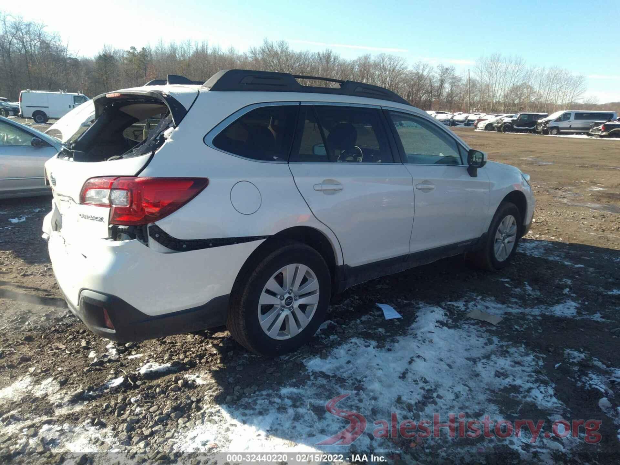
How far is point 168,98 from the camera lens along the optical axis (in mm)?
2791

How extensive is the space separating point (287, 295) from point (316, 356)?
1.70 ft

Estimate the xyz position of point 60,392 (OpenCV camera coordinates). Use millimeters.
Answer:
(-1589, 1022, 2801)

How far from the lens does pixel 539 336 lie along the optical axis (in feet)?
11.8

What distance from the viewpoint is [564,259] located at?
5539mm

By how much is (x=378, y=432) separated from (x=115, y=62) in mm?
73980

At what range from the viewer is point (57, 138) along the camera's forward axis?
8414 mm

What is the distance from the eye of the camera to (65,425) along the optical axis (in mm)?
2512

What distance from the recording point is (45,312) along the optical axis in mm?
3861

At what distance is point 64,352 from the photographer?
327 cm

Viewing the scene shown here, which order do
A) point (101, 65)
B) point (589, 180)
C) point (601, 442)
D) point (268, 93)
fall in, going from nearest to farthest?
point (601, 442) → point (268, 93) → point (589, 180) → point (101, 65)

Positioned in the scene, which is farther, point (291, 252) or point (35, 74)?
point (35, 74)

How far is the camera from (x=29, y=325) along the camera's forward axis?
364 centimetres

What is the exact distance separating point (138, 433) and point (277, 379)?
90cm

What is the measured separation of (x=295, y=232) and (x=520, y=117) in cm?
4627

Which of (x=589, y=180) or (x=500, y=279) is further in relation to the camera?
(x=589, y=180)

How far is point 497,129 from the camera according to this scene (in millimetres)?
45250

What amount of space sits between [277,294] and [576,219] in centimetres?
691

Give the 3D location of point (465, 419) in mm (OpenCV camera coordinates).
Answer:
(921, 1108, 2596)

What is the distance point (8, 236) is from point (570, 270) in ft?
23.6

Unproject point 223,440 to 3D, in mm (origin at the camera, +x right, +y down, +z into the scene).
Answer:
(-472, 1135, 2393)

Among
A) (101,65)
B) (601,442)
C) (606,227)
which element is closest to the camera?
(601,442)

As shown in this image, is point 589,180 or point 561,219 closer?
point 561,219
